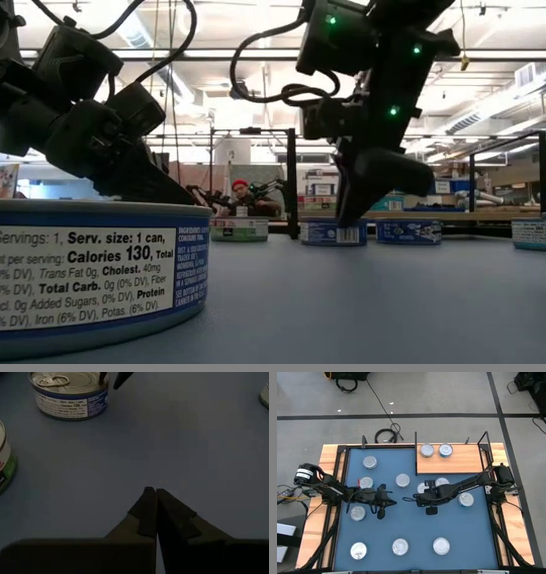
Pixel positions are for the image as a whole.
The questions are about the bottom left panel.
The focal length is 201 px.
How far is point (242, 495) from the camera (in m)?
0.182
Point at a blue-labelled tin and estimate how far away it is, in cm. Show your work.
Pixel: (69, 388)
Endpoints: (34, 389), (107, 389)
Apparent size = 107 - 34 = 73 px
Actual size ≈ 7.5 cm
Depth = focal length × actual size / apparent size = 201 × 7.5 / 73 = 20.7 cm
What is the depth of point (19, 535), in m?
0.132
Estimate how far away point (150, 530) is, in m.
0.062
